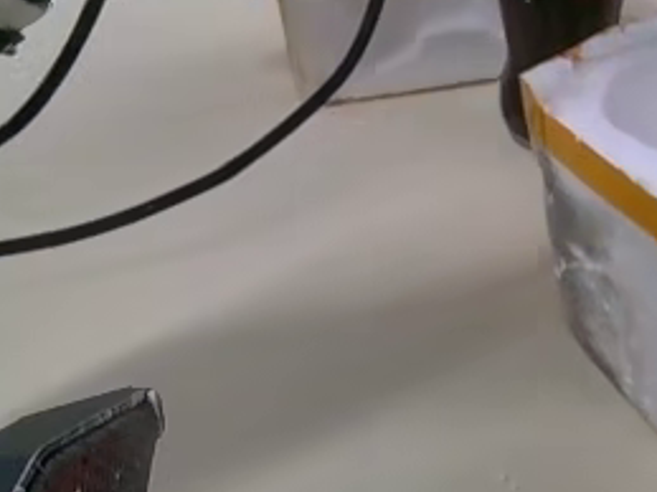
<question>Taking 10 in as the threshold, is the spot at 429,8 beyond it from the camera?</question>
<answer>yes</answer>
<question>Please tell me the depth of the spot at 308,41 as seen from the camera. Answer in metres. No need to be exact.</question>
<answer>It's 0.50 m away.</answer>
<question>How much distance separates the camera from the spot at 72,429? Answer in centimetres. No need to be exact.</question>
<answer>8 cm or so.</answer>
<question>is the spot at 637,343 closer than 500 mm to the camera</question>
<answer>yes</answer>
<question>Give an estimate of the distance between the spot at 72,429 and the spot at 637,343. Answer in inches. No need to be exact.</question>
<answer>Roughly 10 in in a straight line.</answer>
